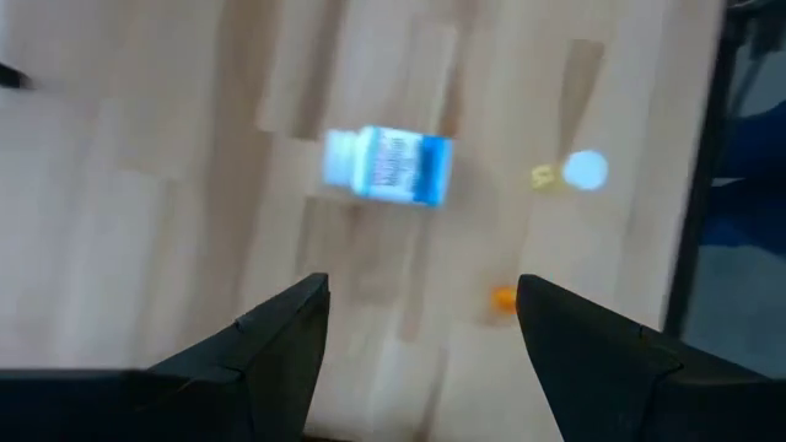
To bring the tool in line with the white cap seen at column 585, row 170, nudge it right.
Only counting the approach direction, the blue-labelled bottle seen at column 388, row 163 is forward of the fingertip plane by 6.6 inches.
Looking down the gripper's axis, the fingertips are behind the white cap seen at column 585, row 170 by 6.4 inches.
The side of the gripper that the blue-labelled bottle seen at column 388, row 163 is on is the left.
